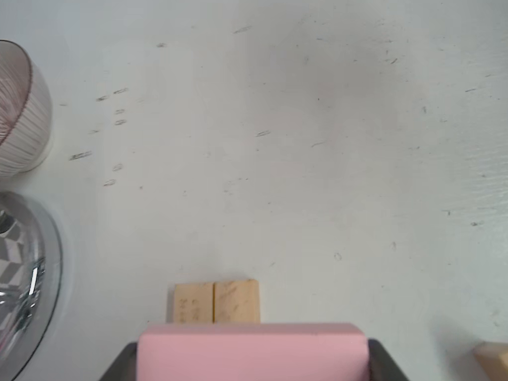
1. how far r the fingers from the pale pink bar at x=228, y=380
About 2.4 cm.
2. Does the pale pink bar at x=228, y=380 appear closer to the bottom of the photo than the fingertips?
Yes.
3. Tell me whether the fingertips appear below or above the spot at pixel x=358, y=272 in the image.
Below.
